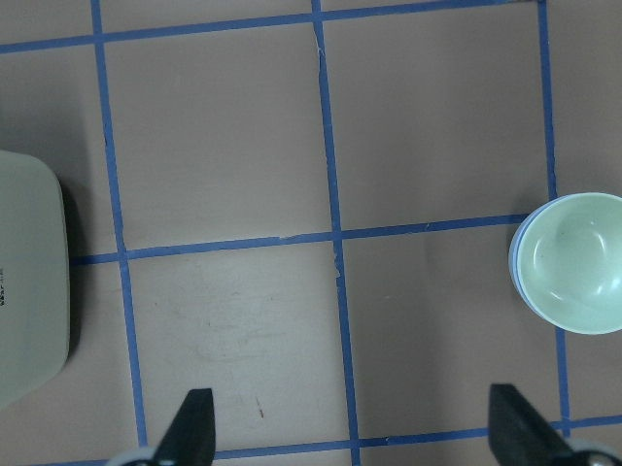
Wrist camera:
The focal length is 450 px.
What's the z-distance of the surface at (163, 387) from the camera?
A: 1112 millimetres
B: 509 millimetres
B

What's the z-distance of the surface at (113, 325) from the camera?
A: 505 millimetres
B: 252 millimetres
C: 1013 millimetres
A

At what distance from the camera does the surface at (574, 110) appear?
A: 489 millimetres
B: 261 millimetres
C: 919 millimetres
A

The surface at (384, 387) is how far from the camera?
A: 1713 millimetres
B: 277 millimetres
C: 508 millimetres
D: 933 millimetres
C

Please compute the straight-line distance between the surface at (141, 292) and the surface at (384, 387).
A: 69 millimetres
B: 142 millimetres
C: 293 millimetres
C

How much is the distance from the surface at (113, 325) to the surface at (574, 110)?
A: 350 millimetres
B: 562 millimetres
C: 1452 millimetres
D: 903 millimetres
B

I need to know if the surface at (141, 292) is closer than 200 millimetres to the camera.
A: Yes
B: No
B

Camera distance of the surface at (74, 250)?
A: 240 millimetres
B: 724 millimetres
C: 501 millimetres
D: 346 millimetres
C

